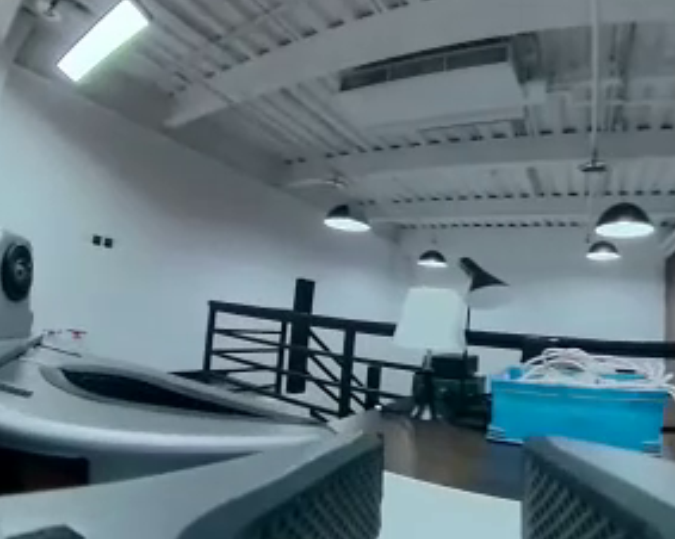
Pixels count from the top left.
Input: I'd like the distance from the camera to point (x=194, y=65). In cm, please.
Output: It's roughly 286 centimetres from the lens.
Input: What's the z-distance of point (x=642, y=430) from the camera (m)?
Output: 0.52 metres or so.
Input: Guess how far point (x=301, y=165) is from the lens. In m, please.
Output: 4.47 metres or so.
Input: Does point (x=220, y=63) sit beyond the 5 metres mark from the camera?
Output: nope
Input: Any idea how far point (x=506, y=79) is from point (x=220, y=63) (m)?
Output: Close to 2.25 metres.
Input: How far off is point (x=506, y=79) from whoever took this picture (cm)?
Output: It's 192 centimetres away.
